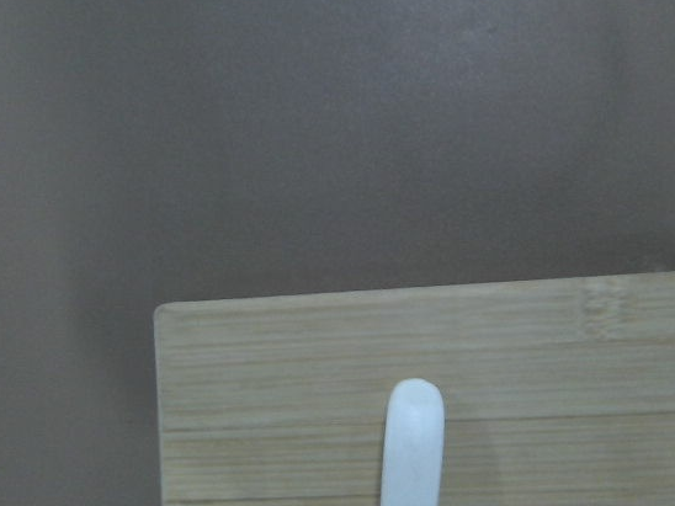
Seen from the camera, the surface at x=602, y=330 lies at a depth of 6.9 inches.
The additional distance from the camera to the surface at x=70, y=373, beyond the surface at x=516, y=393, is 1.2 inches.
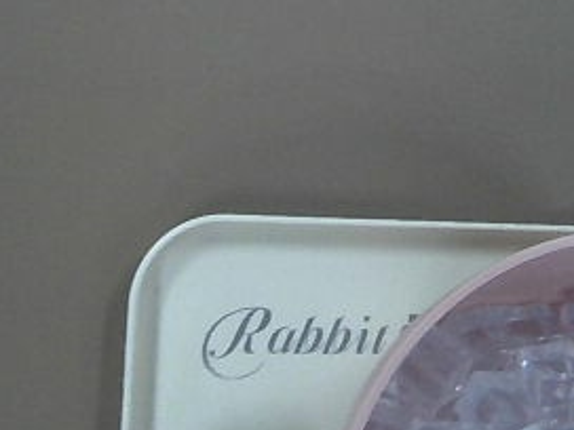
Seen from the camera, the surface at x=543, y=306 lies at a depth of 14.6 inches.
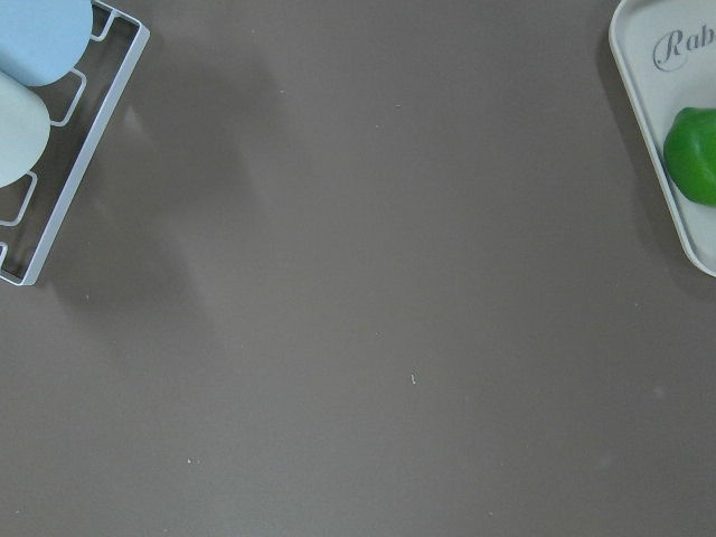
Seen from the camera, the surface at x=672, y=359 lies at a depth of 15.0 inches.
